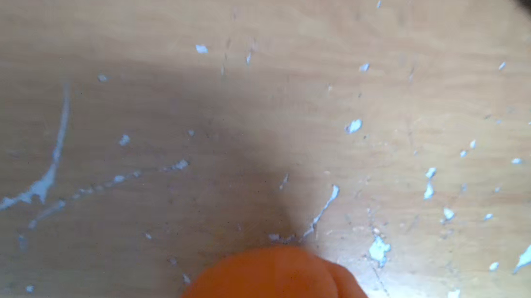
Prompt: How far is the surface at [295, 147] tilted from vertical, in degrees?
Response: 90 degrees

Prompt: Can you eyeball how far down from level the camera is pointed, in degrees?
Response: 84 degrees

